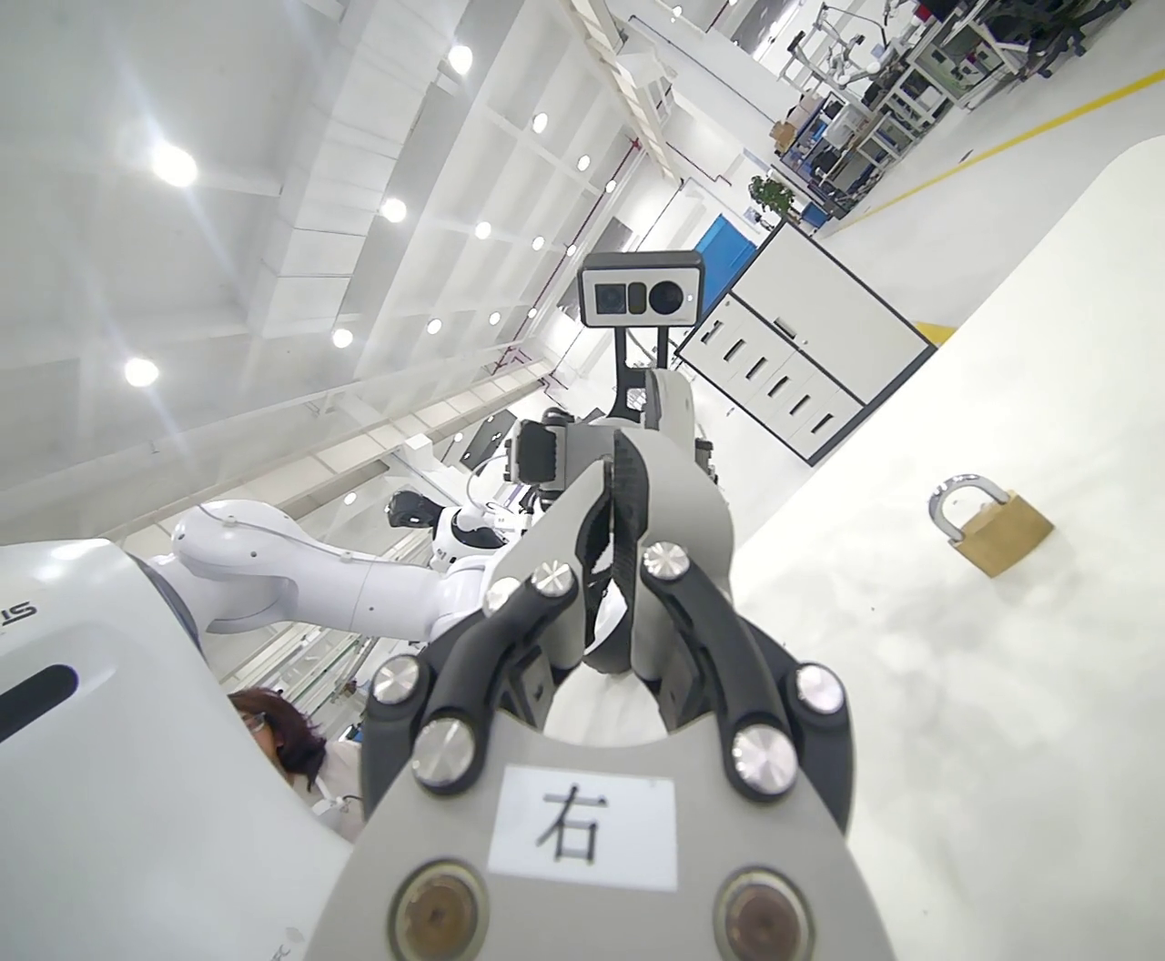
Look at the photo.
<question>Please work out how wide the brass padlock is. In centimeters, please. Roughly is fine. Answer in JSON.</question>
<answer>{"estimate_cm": 4}</answer>
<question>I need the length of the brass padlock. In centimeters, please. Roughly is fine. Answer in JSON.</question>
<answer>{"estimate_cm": 6}</answer>
